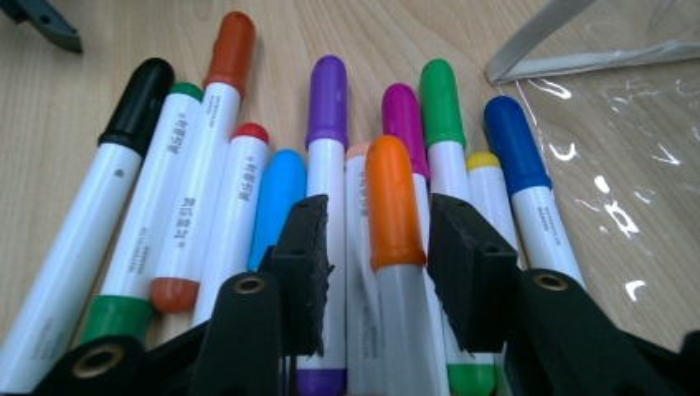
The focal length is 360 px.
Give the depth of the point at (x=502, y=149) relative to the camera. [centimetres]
14.5 cm

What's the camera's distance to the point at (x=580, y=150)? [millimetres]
160 mm

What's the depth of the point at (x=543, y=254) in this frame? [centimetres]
12.5 cm

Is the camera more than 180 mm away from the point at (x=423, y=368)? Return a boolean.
false

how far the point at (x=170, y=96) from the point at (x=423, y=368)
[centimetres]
13.4 cm

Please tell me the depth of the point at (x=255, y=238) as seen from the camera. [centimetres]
12.1 cm

